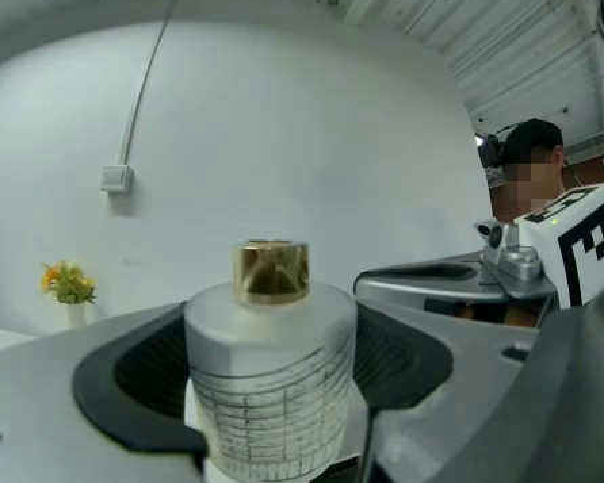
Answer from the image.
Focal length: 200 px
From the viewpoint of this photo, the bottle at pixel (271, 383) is 2.6 inches away.
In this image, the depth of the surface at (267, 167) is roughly 26.0 inches.
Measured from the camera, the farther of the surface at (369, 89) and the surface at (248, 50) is the surface at (369, 89).
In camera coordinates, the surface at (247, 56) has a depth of 24.7 inches.
